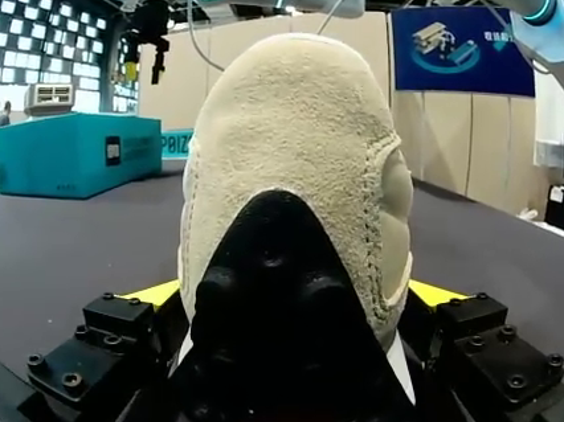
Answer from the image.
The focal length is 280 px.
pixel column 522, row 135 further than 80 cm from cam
Yes.
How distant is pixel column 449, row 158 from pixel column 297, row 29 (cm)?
169.7 cm.
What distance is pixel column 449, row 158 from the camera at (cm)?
204.5 cm.
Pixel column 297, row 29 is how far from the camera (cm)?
196.7 cm.
